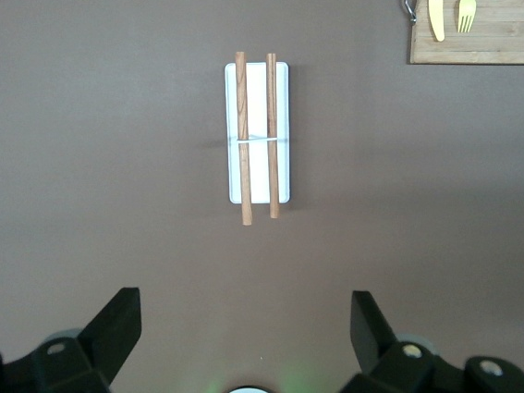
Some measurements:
<question>Does aligning the hand with the wooden strip seen at (240, 55) involve moving right?
A) Yes B) No</question>
<answer>B</answer>
<question>Give the along-axis distance from the fingertip plane to the wooden strip seen at (240, 55).
A) 0.326 meters B) 0.651 meters C) 0.164 meters D) 0.082 meters</question>
<answer>A</answer>
<question>Up or down, in the image from the gripper's camera, to point the fingers at the wooden strip seen at (240, 55)?
A) down B) up</question>
<answer>B</answer>
